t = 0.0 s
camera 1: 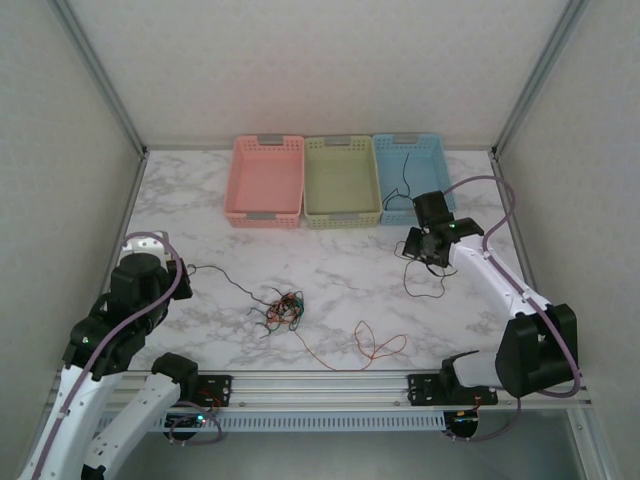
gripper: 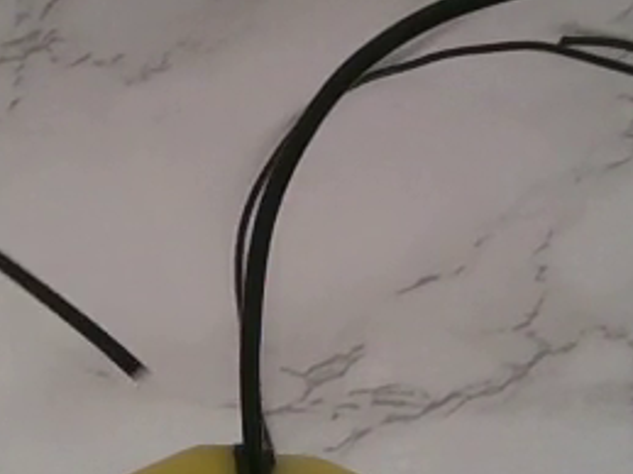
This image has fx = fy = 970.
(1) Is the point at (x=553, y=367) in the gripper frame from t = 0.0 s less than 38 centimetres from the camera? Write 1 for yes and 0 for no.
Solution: 1
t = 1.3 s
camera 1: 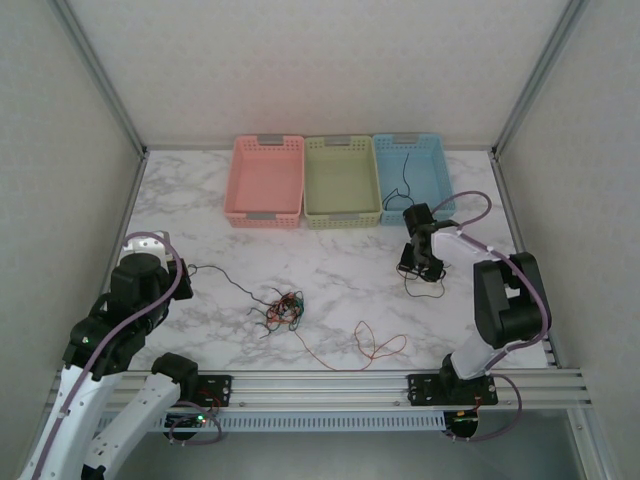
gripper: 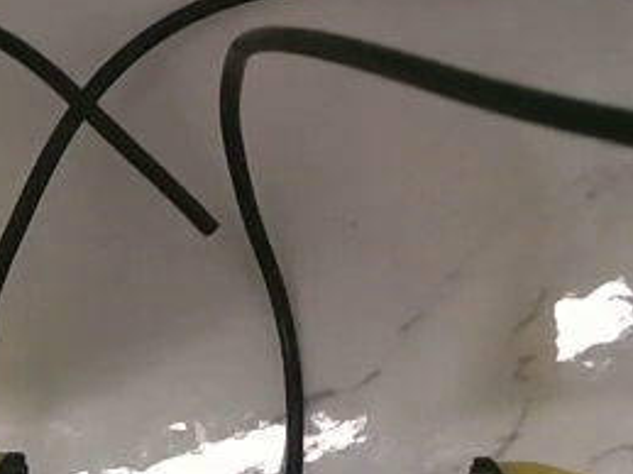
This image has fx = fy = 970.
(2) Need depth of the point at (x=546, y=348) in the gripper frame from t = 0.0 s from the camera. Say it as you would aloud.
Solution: twenty centimetres
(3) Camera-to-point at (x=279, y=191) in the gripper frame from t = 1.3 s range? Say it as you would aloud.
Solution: ten centimetres
